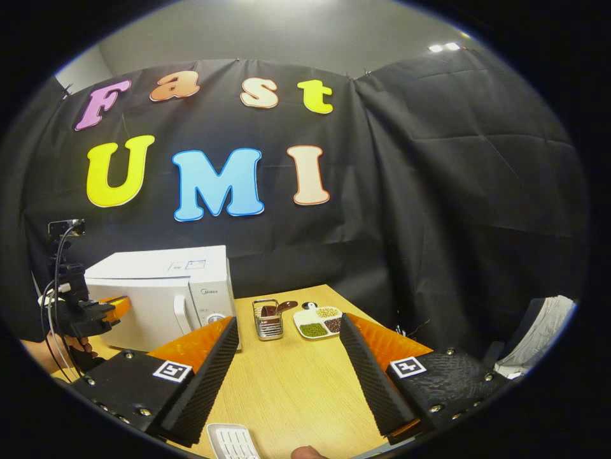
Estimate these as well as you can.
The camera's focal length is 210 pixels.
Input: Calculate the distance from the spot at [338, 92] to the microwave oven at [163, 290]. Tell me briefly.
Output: Close to 132.6 cm.
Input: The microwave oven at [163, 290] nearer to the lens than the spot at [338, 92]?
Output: yes
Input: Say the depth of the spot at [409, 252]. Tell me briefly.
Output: 82.3 cm from the camera.
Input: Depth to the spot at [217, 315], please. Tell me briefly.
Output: Close to 36.3 cm.
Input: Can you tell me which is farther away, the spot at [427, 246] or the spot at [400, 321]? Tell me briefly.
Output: The spot at [400, 321] is farther.
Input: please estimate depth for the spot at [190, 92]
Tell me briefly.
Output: The depth is 60.7 cm.
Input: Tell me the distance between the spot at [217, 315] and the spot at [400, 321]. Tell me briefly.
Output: Roughly 106.9 cm.
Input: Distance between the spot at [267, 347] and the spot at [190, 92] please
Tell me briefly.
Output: 113.6 cm or so.
